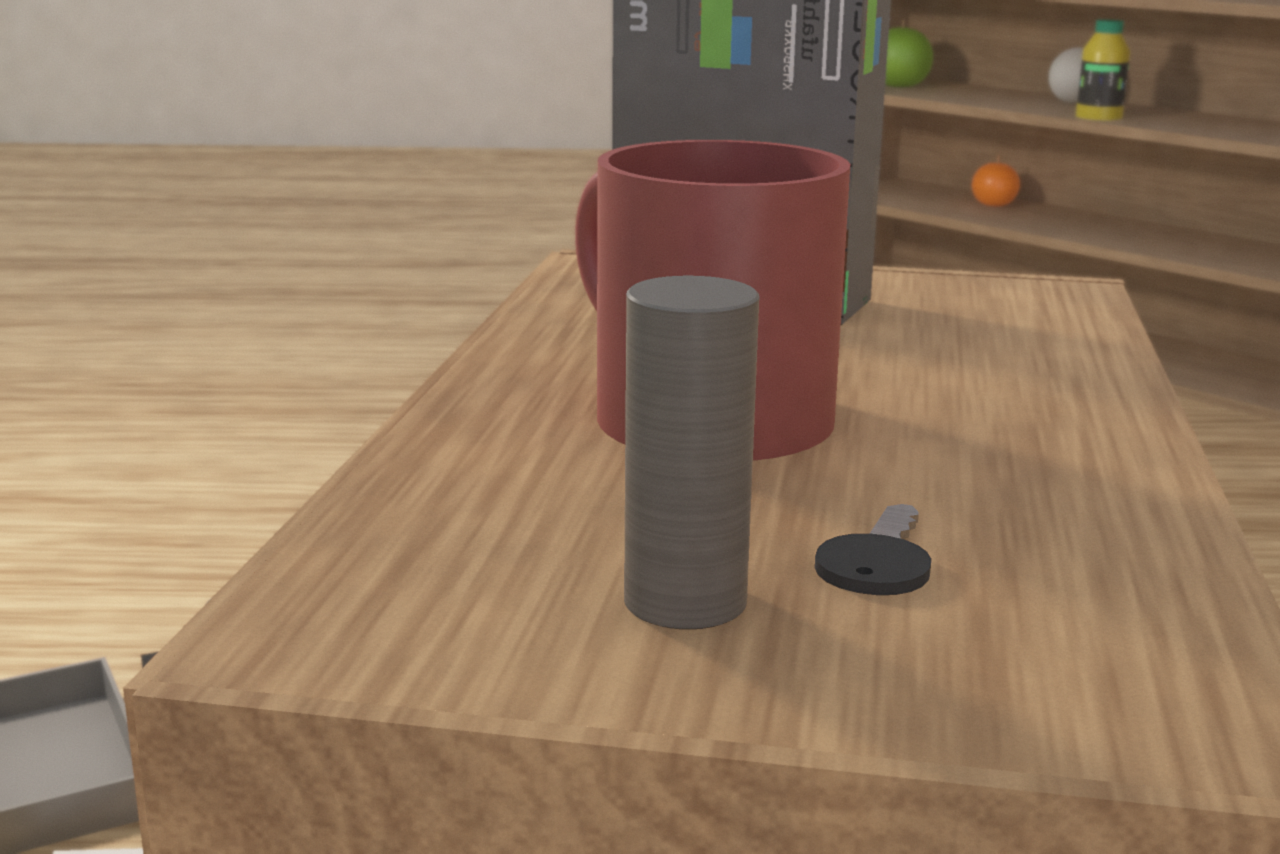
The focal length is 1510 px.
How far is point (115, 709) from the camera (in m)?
1.03
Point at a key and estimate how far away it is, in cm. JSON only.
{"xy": [877, 557], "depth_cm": 35.0}
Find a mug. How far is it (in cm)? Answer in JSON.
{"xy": [731, 243], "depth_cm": 39.3}
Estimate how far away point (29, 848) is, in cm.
90.5
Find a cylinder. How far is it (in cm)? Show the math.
Position in the image: (689, 449)
Edge pixels: (689, 629), (692, 276)
Size in the image = √((692 - 689)² + (629 - 276)²) = 353 px
Actual size ≈ 7.5 cm
Depth = focal length × actual size / size in the image = 1510 × 7.5 / 353 = 32.1 cm
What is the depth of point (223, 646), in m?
0.31
